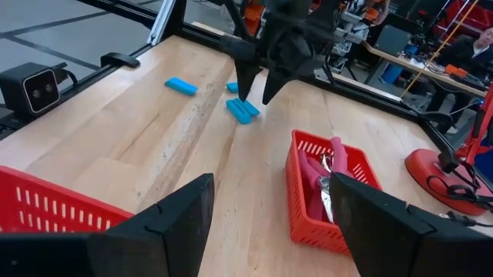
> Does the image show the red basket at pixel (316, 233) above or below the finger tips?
below
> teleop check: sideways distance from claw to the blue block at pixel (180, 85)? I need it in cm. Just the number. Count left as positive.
12.8
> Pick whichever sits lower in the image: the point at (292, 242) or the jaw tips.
the point at (292, 242)
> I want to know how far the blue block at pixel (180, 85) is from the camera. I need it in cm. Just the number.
43.6
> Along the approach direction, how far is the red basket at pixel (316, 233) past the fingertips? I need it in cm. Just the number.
10.0
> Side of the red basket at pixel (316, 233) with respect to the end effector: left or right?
right
